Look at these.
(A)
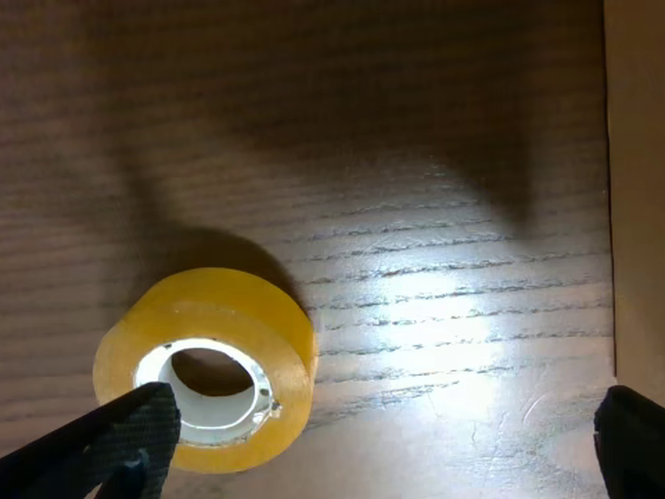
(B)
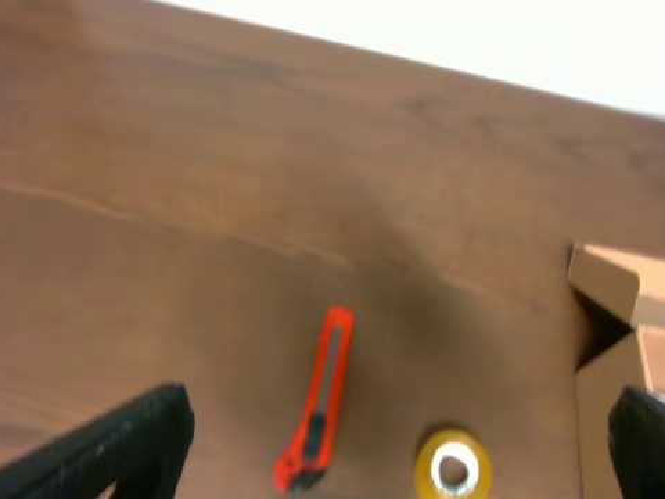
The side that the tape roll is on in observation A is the left.
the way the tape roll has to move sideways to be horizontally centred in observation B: left.
